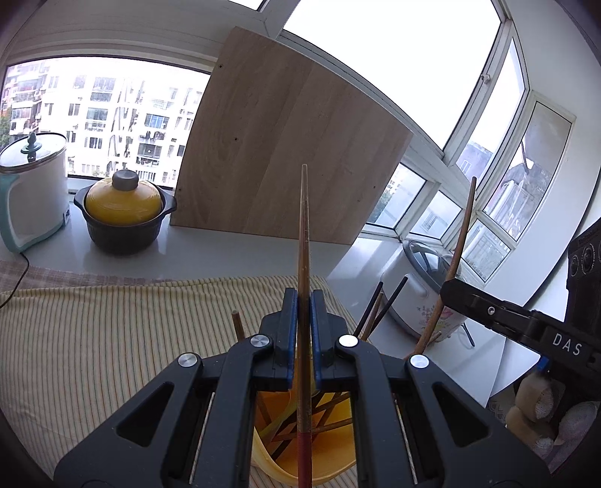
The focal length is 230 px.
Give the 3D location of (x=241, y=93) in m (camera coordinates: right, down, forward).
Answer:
(-0.105, -0.255, 0.344)

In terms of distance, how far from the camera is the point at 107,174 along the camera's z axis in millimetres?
383

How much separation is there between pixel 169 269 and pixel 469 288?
0.402m

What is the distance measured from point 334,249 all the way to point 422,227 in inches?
34.24

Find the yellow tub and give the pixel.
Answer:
(331, 469)

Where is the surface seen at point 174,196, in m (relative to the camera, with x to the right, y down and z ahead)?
(-0.248, -0.081, 0.402)

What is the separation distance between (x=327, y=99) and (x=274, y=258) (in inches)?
14.32

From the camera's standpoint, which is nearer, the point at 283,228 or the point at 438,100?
the point at 283,228

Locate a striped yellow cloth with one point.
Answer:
(94, 338)

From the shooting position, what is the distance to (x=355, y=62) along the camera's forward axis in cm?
47.7

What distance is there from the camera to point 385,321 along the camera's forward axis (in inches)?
19.53

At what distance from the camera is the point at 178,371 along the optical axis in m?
0.057

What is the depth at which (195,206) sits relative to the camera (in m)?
0.435

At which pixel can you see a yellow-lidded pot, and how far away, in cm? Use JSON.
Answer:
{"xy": [124, 214], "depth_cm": 27.4}

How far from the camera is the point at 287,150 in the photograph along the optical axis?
1.495 ft

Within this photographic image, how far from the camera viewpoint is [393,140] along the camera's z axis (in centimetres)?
56.7

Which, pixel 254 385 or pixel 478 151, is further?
pixel 478 151

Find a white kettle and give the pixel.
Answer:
(32, 188)

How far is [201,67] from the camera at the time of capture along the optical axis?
322 mm

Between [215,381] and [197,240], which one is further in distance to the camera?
[197,240]

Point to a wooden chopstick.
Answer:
(303,233)

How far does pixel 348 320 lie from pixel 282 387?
406 mm
